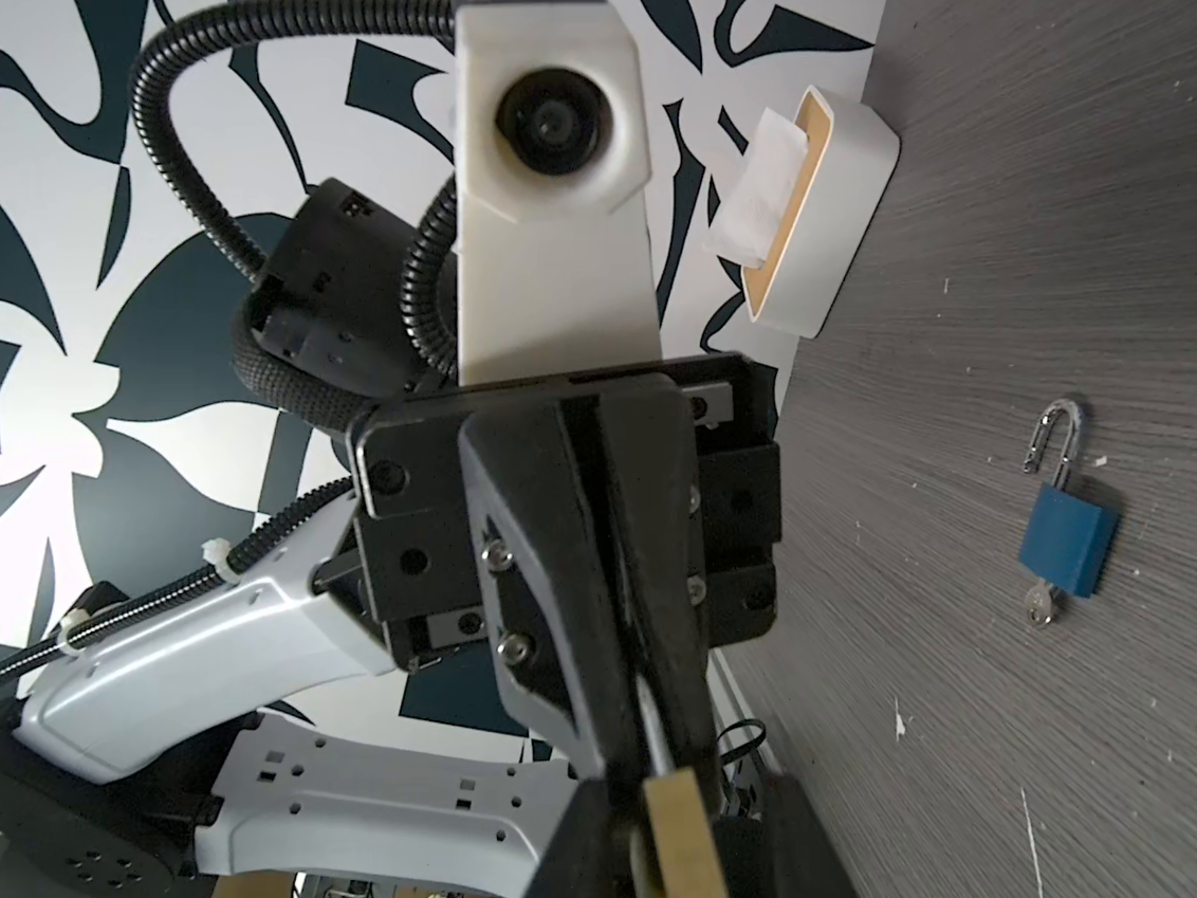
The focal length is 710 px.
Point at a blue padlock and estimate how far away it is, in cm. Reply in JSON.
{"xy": [1068, 536], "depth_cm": 28.7}
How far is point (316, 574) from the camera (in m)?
0.280
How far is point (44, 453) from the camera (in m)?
0.635
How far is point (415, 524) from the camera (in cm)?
15.7
